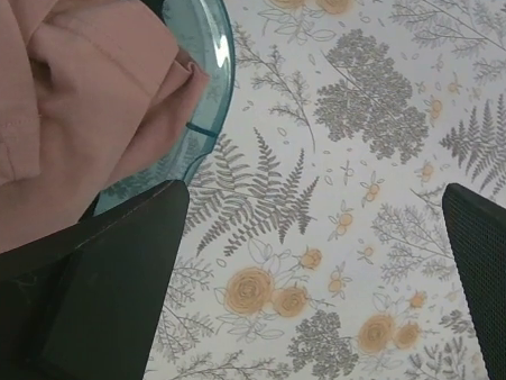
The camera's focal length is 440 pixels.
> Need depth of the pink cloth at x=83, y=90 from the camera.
Roughly 0.187 m from the viewpoint.
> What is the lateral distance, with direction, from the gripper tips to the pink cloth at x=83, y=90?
Should be 0.098 m to the left.
